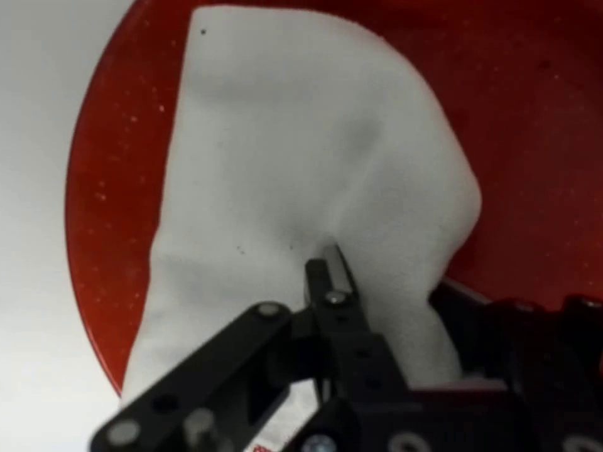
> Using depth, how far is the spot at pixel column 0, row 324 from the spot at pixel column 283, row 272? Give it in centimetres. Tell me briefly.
It comes to 15.9 centimeters.
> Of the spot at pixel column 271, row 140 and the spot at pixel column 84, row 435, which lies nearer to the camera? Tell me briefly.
The spot at pixel column 271, row 140 sits closer.
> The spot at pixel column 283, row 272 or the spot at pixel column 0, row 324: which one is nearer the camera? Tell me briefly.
The spot at pixel column 283, row 272 sits closer.
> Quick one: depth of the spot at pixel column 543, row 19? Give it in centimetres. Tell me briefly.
The camera is 16.4 centimeters from the spot at pixel column 543, row 19.
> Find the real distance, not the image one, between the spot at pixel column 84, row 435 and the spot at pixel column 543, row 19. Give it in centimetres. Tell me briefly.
My estimate is 27.9 centimeters.
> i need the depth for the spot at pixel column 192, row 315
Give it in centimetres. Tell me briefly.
It's 16.7 centimeters away.
